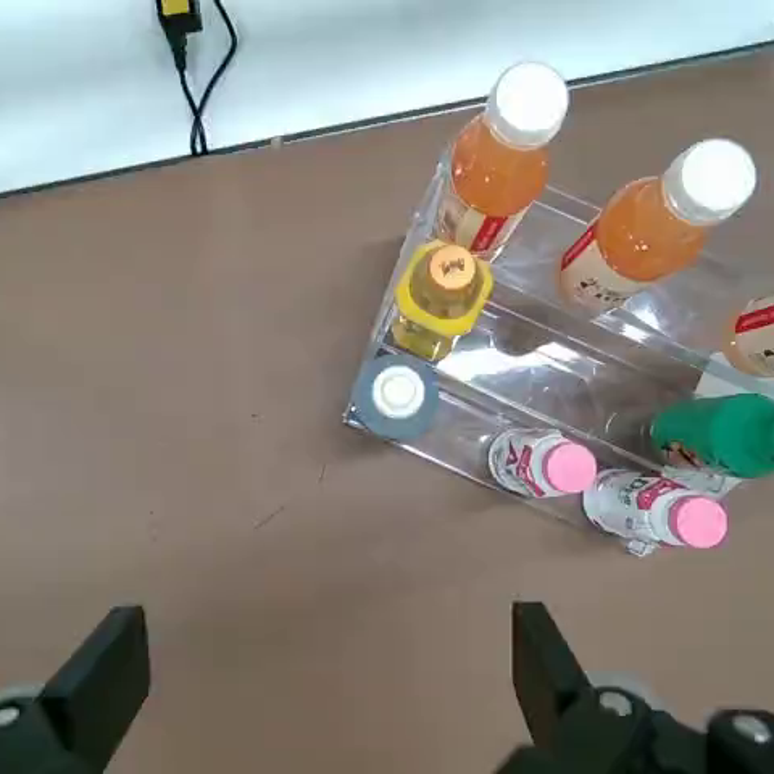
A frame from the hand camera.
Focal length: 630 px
### What depth would a depth sensor at the camera report for the green bottle in centimeters? No need to be exact.
45

### How far should the hand move laterally to line up with the green bottle in centimeters? No need to be exact. Use signs: + is left.
-28

